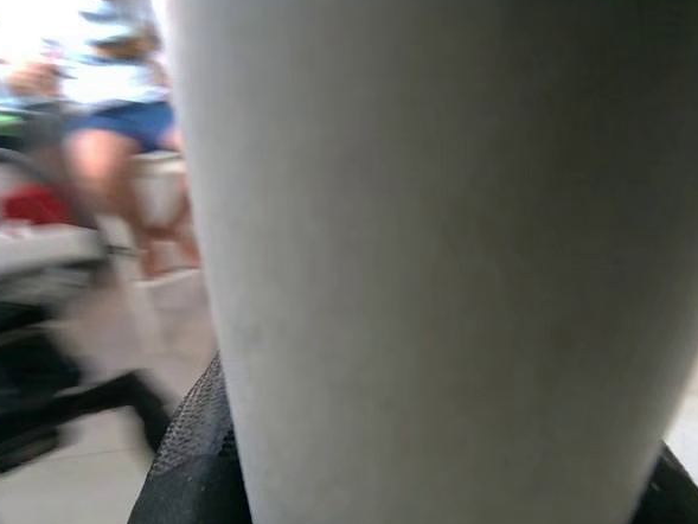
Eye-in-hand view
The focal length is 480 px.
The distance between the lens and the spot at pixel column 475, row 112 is 42 mm.
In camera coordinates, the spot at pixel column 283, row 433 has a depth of 61 mm.
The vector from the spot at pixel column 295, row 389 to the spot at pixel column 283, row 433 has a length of 8 mm.
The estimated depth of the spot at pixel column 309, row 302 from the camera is 52 mm.
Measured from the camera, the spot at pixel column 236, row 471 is 65 mm away.
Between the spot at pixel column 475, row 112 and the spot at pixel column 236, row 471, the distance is 54 mm.
